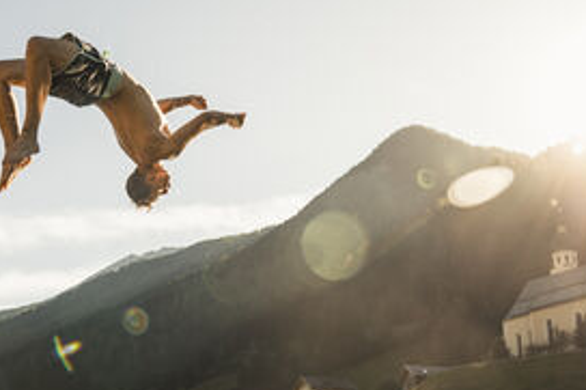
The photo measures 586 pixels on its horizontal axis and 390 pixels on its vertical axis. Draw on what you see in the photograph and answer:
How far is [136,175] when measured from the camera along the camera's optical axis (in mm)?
4454

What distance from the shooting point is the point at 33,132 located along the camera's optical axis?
3540mm

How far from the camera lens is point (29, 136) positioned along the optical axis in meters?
3.50

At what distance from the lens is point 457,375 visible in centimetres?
5744

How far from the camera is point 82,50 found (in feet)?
12.6

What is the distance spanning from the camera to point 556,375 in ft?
160

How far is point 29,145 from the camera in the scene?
345cm

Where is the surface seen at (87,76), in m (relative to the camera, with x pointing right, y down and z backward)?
(-1.27, -0.72, -3.91)

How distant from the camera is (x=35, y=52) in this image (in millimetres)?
3727

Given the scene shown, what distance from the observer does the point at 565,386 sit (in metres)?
46.1
